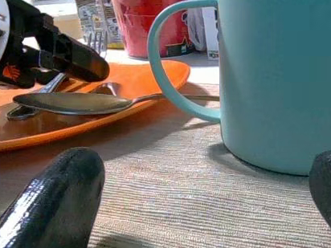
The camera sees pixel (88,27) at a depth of 561 millimetres.
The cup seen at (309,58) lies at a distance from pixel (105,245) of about 90 millimetres.
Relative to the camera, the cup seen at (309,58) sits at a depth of 108 millimetres.
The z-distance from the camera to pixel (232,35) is 126 millimetres.
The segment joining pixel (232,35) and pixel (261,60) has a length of 17 millimetres.
